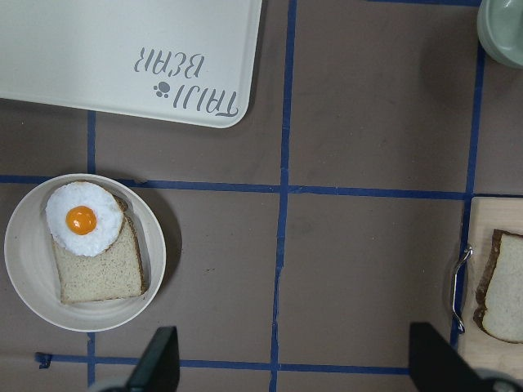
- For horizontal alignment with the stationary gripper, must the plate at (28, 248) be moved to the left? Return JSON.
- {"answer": false}
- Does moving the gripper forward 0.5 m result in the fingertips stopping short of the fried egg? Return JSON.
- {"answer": false}
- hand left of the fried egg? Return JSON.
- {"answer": false}
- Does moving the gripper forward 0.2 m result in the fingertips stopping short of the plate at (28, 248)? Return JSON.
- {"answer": true}
